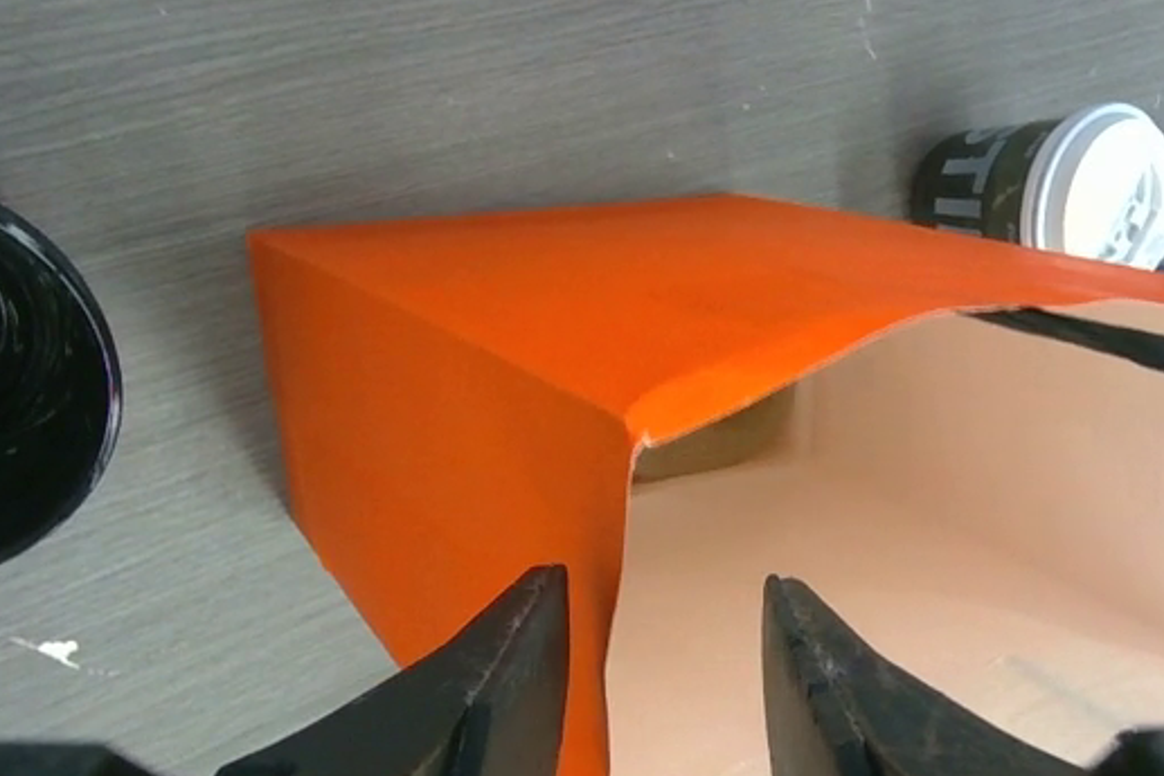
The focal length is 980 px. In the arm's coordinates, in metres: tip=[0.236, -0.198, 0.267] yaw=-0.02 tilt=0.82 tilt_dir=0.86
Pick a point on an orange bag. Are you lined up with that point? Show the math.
Orange bag: pixel (455, 473)
Going straight down, the gripper lands at: (426, 447)
Gap right in the image ≈ -0.005 m (measured in the arm's xy plane; from this camera angle, the point appears right of the landing spot)
Gap up in the image ≈ 0.002 m
Image right, in the arm's axes = (cos(yaw), sin(yaw)) = (cos(-0.02), sin(-0.02)) = (1.000, -0.020)
Image up, in the arm's axes = (-sin(yaw), cos(yaw)) = (0.020, 1.000)
Move = gap right · image right + gap up · image up = -0.005 · (1.000, -0.020) + 0.002 · (0.020, 1.000) = (-0.005, 0.002) m
New position = tip + move = (0.236, -0.198) + (-0.005, 0.002) = (0.231, -0.196) m
Length of the move = √((-0.005)² + 0.002²) = 0.005 m
Lined up (within 0.02 m)? 0.005 < 0.02, so yes
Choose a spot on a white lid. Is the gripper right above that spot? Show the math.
White lid: pixel (1104, 172)
Going straight down, the gripper lands at: (426, 447)
Gap right in the image ≈ 0.326 m
Gap up in the image ≈ 0.069 m
Image right, in the arm's axes = (cos(yaw), sin(yaw)) = (cos(-0.02), sin(-0.02)) = (1.000, -0.020)
Image up, in the arm's axes = (-sin(yaw), cos(yaw)) = (0.020, 1.000)
Move = gap right · image right + gap up · image up = 0.326 · (1.000, -0.020) + 0.069 · (0.020, 1.000) = (0.327, 0.062) m
New position = tip + move = (0.236, -0.198) + (0.327, 0.062) = (0.563, -0.136) m
Length of the move = √(0.327² + 0.062²) = 0.333 m
Lined up (within 0.02 m)? 0.333 ≥ 0.02, so no
